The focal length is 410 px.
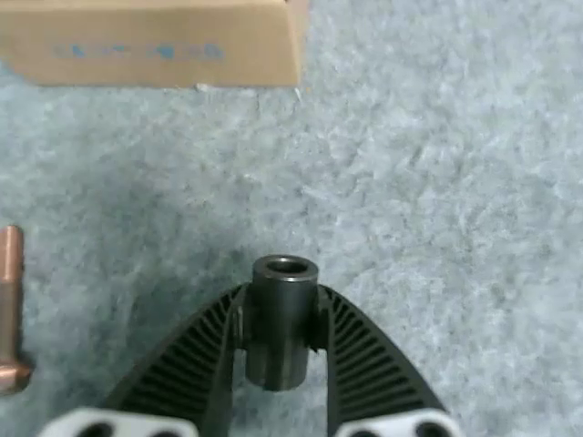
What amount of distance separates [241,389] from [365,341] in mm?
77

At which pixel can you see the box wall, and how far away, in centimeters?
(156, 41), 18.6 centimeters

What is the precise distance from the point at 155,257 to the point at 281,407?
0.272 ft

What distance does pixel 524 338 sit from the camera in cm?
15.2

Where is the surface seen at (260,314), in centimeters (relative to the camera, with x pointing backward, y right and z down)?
(-12.0, -1.2, 2.8)

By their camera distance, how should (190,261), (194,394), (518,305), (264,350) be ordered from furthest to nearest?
(190,261) > (518,305) > (264,350) > (194,394)

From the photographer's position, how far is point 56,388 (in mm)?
165

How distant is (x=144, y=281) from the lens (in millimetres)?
178

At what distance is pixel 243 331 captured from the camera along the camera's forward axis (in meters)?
0.117

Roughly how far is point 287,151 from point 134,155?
0.250 ft

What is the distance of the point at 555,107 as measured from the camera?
0.186m

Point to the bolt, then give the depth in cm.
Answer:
(10, 310), 17.4 cm

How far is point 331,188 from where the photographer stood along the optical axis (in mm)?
184

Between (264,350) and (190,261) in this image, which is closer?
(264,350)

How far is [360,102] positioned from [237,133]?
6.2cm

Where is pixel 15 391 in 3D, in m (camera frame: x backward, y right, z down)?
(-0.164, -0.116, 0.070)

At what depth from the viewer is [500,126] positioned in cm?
18.6

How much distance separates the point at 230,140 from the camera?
0.200 meters

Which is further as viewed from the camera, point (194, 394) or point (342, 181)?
point (342, 181)

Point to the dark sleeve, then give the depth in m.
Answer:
(283, 338), 0.119 m
